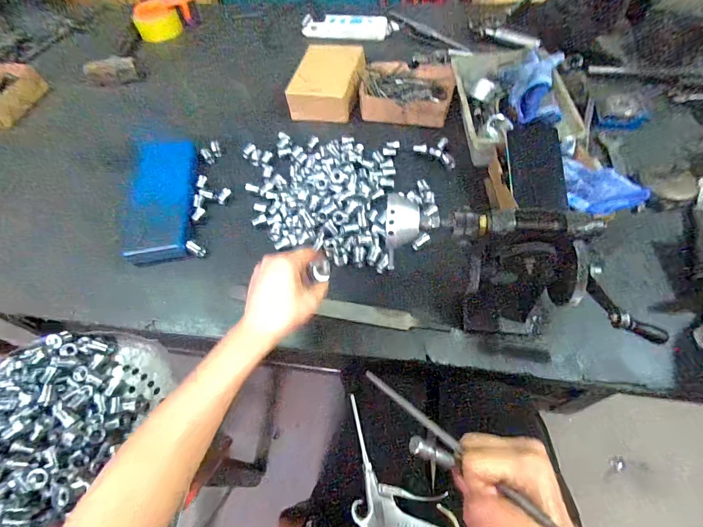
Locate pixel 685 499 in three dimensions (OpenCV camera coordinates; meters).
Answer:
(0.757, 0.535, 0.807)

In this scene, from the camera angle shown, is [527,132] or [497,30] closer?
[527,132]

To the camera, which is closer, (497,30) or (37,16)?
(497,30)

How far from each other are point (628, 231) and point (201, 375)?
59.9 cm

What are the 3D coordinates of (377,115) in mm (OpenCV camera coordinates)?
(50, -282, 675)

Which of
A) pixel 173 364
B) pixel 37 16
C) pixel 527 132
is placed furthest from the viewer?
pixel 37 16

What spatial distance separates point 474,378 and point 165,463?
1.120 feet

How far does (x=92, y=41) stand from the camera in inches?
44.64

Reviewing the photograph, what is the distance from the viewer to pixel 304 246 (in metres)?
0.522

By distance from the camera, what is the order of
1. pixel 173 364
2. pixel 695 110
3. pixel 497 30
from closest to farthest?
1. pixel 173 364
2. pixel 695 110
3. pixel 497 30

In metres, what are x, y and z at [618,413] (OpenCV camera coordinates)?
(0.698, 0.392, 0.931)

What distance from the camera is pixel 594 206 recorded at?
49.8 centimetres

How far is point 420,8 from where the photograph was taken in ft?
4.699

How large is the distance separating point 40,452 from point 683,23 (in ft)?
4.262

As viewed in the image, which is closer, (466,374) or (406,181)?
(466,374)

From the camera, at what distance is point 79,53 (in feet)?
3.659

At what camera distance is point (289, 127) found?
0.699m

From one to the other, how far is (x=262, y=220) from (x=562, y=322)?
44.0 centimetres

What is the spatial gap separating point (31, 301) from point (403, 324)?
73.6 centimetres

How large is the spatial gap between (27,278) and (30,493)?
18.94 inches

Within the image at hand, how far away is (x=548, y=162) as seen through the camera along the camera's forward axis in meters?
0.546

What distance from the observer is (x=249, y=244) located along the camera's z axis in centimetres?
54.3

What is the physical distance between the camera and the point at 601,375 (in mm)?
424
